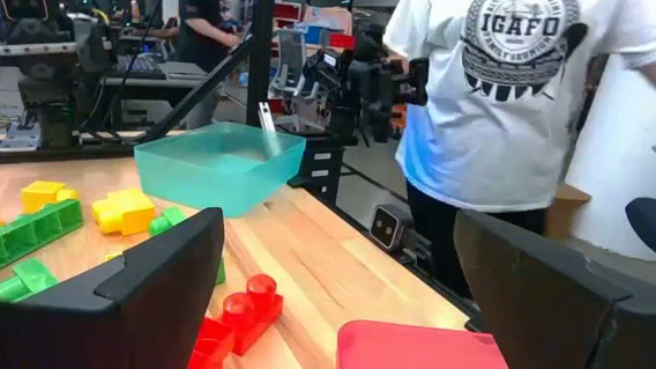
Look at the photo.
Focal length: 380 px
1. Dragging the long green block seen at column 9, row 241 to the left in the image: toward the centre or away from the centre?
Away from the centre.
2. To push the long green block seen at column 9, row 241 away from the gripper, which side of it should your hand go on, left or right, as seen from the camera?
Right.
